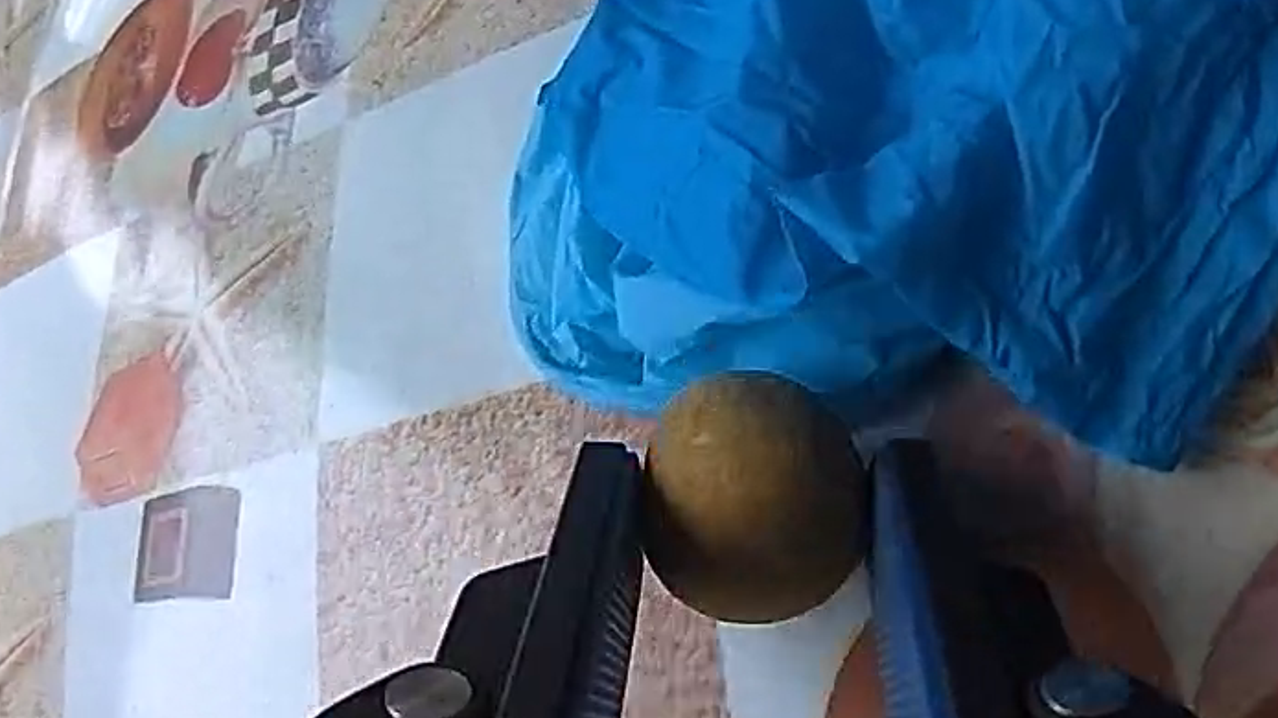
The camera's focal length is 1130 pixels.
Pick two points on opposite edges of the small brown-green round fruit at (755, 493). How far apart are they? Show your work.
Real size ≈ 2.8 cm
Opposite edges: (755, 374), (755, 625)
Size in the image = 625 − 374 = 251 px
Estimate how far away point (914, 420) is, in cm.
13.5
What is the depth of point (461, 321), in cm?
16.9
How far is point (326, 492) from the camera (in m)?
0.163
